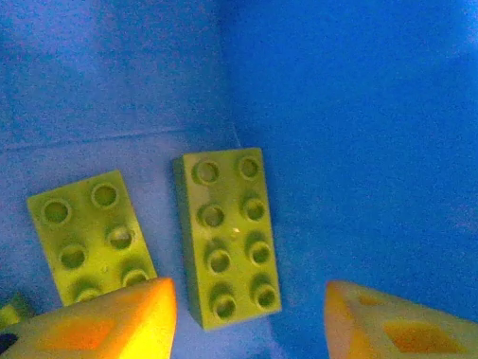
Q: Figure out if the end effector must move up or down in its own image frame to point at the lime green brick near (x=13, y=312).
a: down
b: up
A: a
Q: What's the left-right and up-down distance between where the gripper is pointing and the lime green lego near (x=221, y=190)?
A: 0.4 in to the left, then 0.1 in up
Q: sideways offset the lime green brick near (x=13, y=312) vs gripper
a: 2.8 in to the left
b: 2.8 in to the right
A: a
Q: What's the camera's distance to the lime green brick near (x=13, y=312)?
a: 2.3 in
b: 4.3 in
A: b
